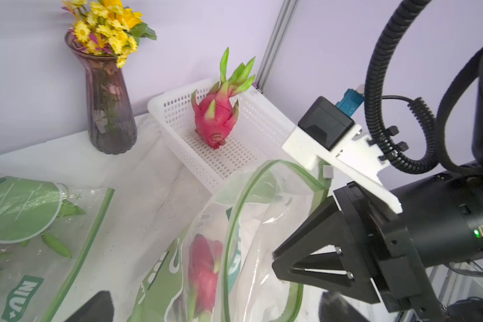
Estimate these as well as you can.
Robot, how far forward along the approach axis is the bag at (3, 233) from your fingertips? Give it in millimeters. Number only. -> 182
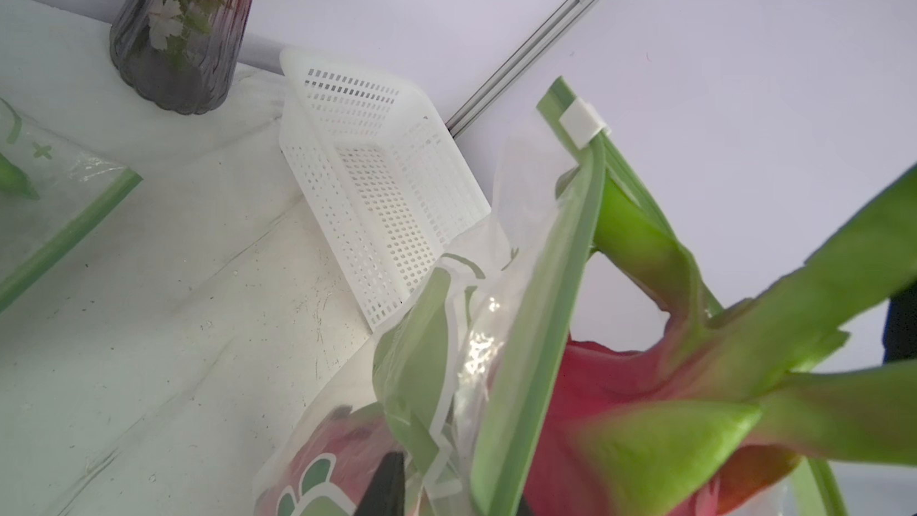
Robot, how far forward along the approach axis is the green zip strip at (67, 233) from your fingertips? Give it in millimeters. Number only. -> 179
